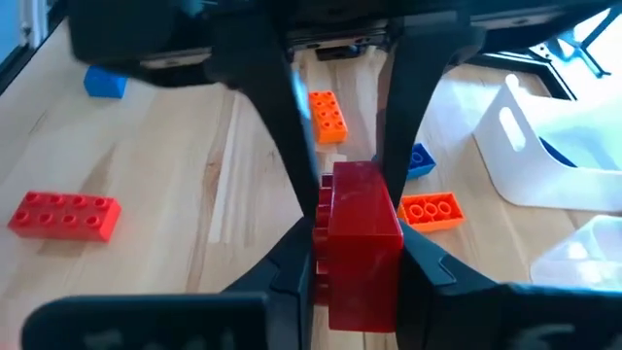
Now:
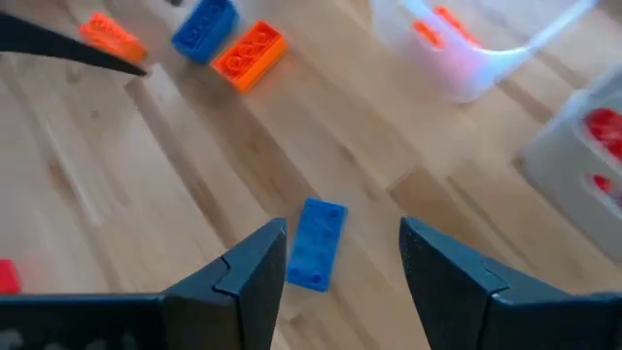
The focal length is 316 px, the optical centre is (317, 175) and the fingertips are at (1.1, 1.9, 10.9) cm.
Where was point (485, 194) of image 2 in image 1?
out of view
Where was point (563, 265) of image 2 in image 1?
out of view
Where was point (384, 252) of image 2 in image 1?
out of view
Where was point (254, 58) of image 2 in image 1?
[432, 218]
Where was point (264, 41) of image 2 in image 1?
[446, 211]
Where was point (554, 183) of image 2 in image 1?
out of view
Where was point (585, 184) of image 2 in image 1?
out of view
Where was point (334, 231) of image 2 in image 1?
out of view
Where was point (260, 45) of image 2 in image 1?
[442, 212]
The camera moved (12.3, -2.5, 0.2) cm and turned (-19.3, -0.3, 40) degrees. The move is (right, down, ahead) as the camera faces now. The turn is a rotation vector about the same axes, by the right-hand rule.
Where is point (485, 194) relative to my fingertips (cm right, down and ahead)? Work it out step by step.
In image 1: out of view, so can't triangulate
Depth by eye ≈ 24.7 cm
Right of the camera = (x - centre x) × depth / focal length = (485 - 317) × 24.7 / 316 = 13.1 cm
Down from the camera = (y - centre y) × depth / focal length = (194 - 175) × 24.7 / 316 = 1.5 cm
From the fingertips = (right, down, depth) - fingertips = (13.1, 1.5, 24.7) - (1.1, 1.9, 10.9) = (12.0, -0.4, 13.8) cm
Between the fingers? no
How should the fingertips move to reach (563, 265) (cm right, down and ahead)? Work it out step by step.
In image 1: out of view, so can't triangulate
Depth by eye ≈ 22.7 cm
Right of the camera ≈ 17.9 cm
Down from the camera ≈ 6.6 cm
From the fingertips = (right, down, depth) - fingertips = (17.9, 6.6, 22.7) - (1.1, 1.9, 10.9) = (16.8, 4.7, 11.8) cm
Between the fingers? no
